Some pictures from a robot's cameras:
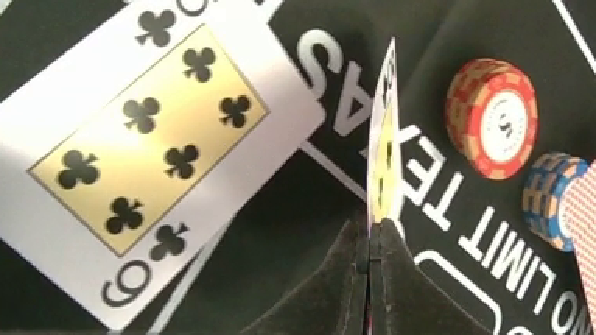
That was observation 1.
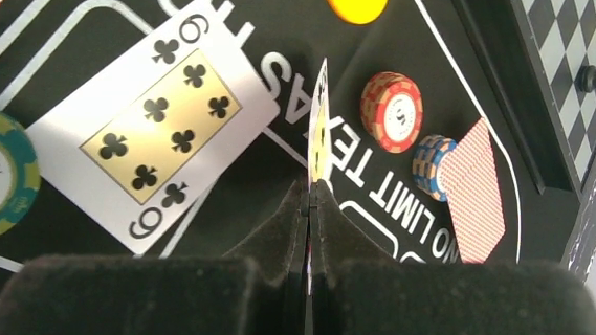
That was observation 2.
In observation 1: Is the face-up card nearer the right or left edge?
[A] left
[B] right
[A] left
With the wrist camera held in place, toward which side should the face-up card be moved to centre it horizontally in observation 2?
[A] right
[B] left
[A] right
